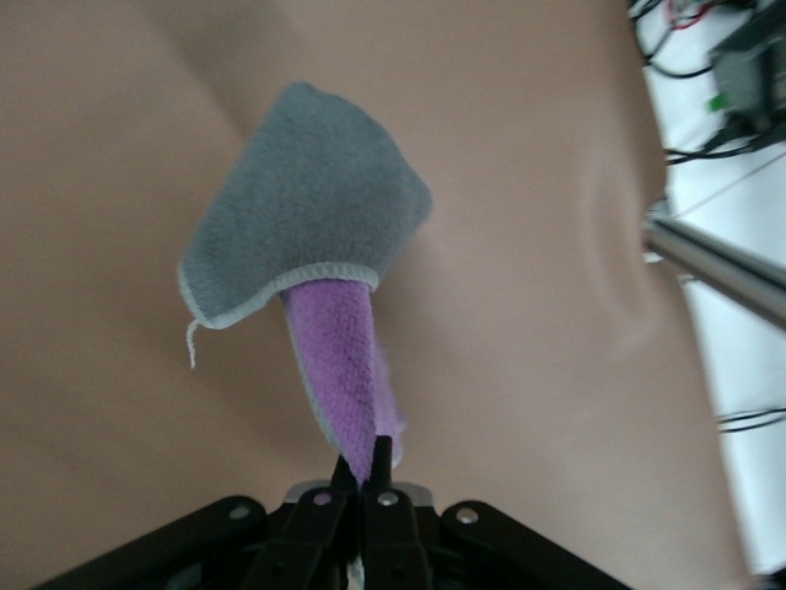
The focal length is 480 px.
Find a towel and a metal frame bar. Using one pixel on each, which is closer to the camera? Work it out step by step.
Towel: at (308, 209), depth ≈ 14.5 cm
Metal frame bar: at (719, 267), depth ≈ 49.8 cm
Compare the depths: 14.5 < 49.8
Answer: towel
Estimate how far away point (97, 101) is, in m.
0.412
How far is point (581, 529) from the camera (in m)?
0.923
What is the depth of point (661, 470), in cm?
88.3
